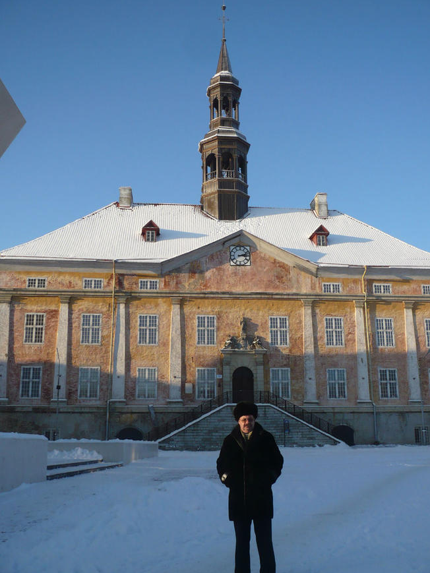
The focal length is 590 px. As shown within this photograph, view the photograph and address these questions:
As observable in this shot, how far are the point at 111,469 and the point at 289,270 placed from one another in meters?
23.0

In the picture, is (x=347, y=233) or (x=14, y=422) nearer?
(x=14, y=422)

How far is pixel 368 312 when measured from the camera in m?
38.0

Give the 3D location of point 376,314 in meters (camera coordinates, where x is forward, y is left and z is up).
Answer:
(38.07, -10.40, -1.78)

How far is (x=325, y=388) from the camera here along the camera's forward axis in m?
36.7

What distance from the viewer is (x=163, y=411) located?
115 ft

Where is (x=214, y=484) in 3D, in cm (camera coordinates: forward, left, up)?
(1173, 1, -393)

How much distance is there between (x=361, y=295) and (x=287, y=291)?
4.87 metres

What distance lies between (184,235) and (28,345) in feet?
41.9

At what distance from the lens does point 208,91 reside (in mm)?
47536

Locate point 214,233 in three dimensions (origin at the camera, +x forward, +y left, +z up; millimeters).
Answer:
(41274, 22, 3665)

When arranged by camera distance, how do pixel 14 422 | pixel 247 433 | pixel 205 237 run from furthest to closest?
pixel 205 237 → pixel 14 422 → pixel 247 433

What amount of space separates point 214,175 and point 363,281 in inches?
559

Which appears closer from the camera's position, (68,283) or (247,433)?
(247,433)

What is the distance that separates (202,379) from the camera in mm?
36219

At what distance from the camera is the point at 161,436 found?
34.1 m

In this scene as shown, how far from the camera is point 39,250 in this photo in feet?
123

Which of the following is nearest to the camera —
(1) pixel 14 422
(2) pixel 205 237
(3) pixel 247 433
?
(3) pixel 247 433

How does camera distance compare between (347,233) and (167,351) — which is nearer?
(167,351)

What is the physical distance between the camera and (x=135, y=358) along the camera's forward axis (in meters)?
36.2

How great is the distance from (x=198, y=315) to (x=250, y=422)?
30.8 m

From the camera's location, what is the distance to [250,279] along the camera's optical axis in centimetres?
3759

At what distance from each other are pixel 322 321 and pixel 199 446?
39.5 feet
